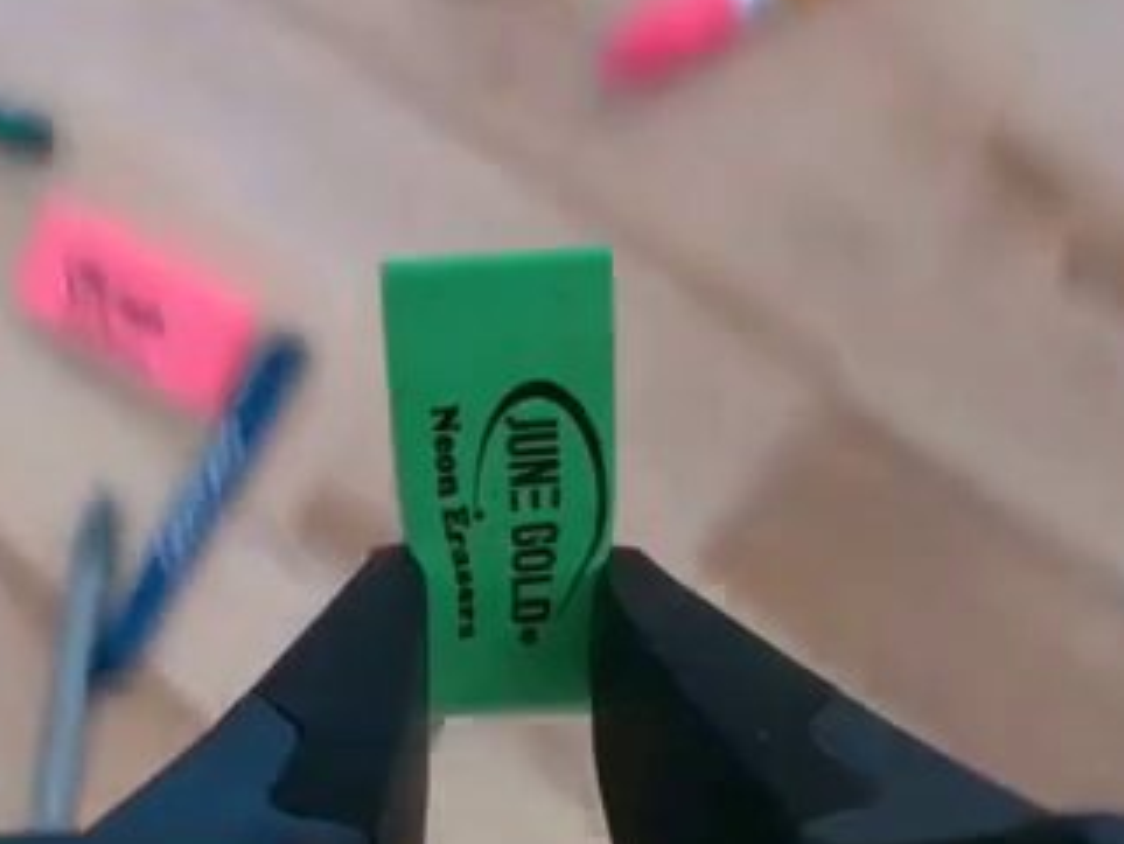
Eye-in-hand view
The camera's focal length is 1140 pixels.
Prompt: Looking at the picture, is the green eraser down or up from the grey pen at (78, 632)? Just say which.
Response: up

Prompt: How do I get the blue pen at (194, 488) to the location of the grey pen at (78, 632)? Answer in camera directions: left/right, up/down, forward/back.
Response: left by 2.7 cm, down by 3.1 cm and forward by 1.1 cm

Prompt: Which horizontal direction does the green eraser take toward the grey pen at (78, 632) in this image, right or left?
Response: left

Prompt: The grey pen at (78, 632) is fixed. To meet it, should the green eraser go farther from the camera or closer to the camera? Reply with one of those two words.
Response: farther

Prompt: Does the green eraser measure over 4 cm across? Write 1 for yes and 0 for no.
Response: 0

